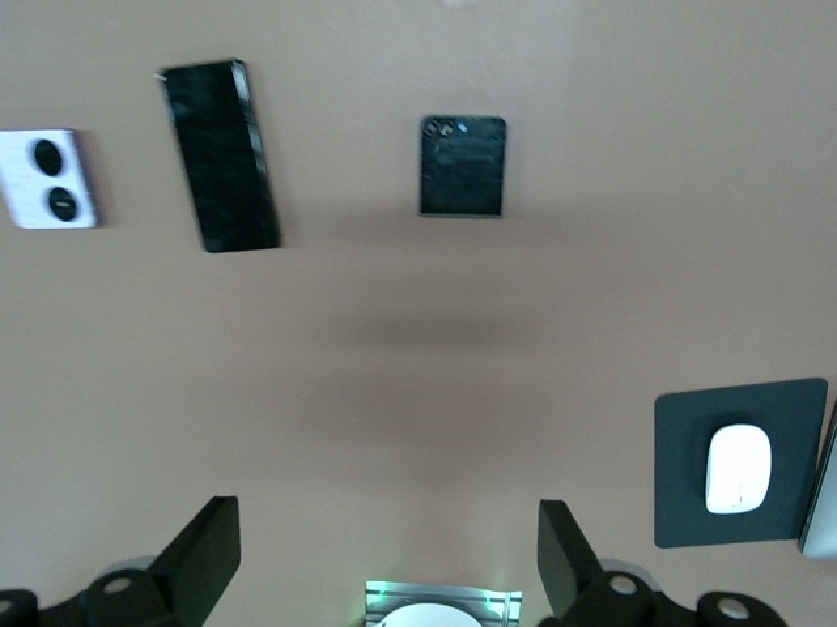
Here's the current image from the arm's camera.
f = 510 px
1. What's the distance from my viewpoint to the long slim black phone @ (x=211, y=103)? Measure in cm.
About 41.8 centimetres.
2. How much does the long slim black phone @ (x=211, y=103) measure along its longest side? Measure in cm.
That's around 15.5 centimetres.
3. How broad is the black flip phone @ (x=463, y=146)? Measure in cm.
Just about 6.8 centimetres.
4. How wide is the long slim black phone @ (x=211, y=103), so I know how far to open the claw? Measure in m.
I'd estimate 0.071 metres.
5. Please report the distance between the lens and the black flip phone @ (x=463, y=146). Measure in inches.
The depth is 16.5 inches.
